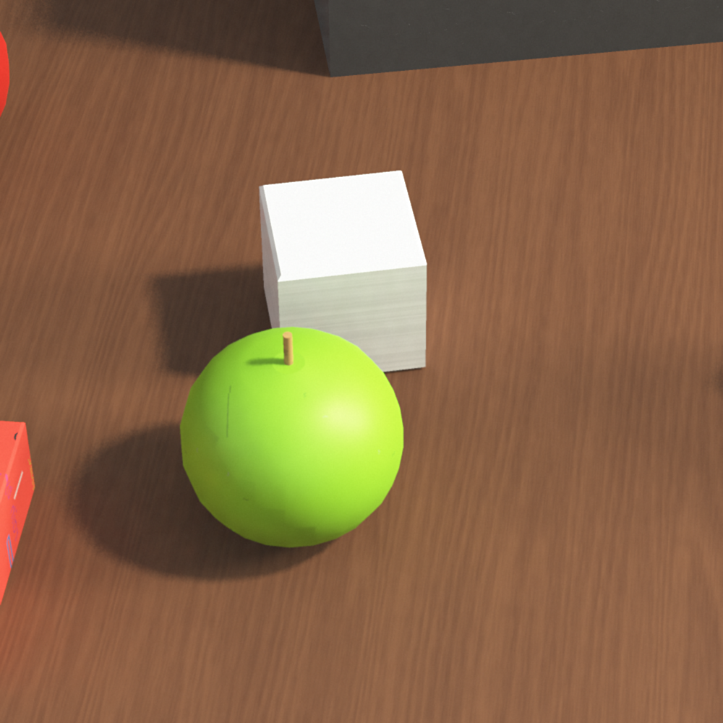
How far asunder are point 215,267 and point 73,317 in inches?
1.91

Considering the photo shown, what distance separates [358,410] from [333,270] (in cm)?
6.4

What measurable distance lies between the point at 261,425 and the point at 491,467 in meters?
0.088

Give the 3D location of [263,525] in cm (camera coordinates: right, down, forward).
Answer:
(-2.6, 4.4, 63.8)

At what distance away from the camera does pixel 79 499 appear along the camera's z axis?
67.9 centimetres

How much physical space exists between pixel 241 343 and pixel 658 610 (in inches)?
5.32

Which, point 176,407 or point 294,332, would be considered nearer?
point 294,332

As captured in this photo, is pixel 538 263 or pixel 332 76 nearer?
pixel 538 263

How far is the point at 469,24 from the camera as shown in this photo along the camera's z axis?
0.815m

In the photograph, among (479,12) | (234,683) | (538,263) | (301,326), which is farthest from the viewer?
(479,12)

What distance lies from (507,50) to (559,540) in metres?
0.224

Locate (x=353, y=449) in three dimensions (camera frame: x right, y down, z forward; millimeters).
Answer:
(-2, 23, 632)

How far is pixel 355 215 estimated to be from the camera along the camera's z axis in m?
0.702

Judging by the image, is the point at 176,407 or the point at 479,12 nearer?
the point at 176,407

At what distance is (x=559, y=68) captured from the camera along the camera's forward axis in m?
0.825

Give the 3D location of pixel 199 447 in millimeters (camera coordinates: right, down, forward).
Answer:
(-43, 23, 638)

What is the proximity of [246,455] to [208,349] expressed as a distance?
0.101 metres

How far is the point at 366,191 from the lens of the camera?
2.328 feet

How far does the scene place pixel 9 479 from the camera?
0.649 metres

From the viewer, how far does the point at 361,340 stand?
70.4cm

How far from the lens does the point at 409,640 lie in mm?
640

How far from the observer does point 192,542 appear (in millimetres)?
667

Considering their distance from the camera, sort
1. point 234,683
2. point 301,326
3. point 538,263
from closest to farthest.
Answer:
point 234,683 → point 301,326 → point 538,263
